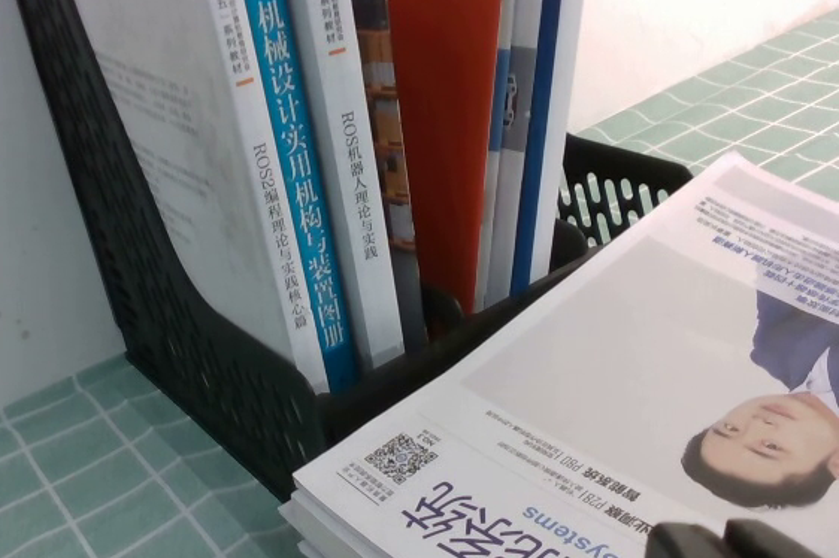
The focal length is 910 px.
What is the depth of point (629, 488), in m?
0.324
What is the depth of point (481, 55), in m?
0.392
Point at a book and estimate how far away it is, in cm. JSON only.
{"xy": [323, 14], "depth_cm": 32.3}
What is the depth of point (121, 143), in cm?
43.3
